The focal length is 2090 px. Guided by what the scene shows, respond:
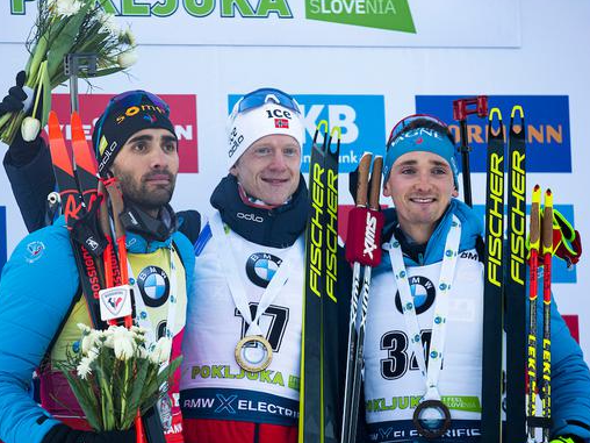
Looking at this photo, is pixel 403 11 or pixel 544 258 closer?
pixel 544 258

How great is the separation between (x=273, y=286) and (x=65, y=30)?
1.20m

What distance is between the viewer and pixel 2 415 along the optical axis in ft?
19.9

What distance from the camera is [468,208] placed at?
24.8 feet

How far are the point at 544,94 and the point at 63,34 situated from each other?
2887mm

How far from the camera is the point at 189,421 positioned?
7157 millimetres

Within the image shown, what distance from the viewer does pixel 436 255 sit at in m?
7.31

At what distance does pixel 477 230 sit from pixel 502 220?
245 mm

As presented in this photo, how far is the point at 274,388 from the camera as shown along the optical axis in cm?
715

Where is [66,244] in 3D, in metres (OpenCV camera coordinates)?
(-0.72, 0.07, 6.61)

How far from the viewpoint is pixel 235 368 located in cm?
715

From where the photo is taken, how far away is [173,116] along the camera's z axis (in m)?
9.09

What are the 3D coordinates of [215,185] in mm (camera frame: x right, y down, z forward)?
(-348, -157, 9139)

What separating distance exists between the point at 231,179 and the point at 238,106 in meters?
0.27

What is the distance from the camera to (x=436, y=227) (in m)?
7.46

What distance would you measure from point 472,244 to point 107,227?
1407 millimetres

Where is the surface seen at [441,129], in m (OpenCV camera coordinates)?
(0.53, -0.33, 7.53)

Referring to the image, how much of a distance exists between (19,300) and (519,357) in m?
1.70

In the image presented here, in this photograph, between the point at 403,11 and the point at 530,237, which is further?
the point at 403,11

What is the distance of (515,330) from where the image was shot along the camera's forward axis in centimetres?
696

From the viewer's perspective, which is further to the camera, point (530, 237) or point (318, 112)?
point (318, 112)
